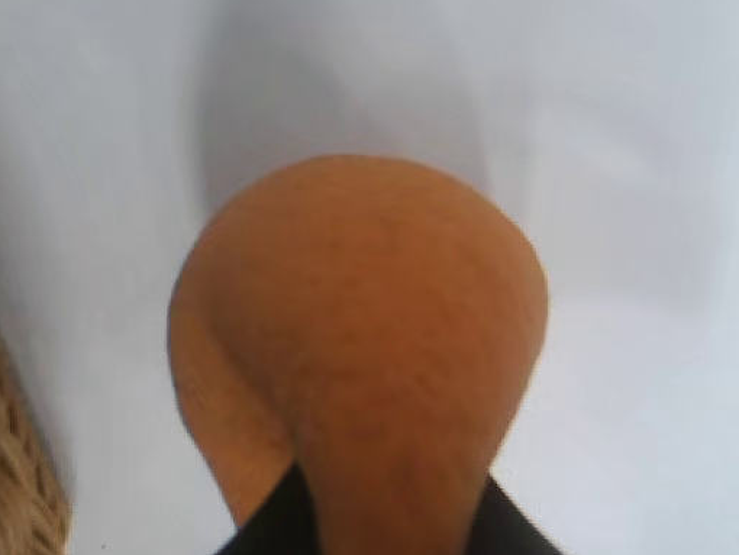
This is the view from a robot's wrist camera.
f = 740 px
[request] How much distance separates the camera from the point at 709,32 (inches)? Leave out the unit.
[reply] 5.1
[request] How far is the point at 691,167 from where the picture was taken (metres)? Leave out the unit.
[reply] 0.138
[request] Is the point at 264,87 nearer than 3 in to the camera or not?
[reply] no
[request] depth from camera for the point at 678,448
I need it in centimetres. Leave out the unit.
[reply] 16.1
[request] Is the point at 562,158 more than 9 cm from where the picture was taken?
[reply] yes
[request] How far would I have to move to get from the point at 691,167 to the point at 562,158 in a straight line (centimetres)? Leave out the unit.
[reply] 2.3
